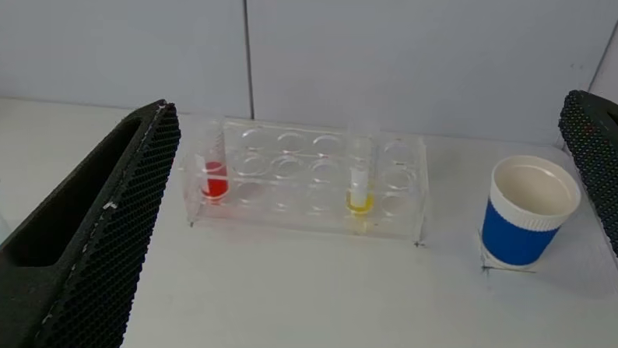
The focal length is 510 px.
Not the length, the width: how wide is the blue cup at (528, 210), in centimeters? 6.7 cm
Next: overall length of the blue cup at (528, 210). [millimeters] 107 mm
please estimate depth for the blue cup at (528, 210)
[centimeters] 42.8 cm
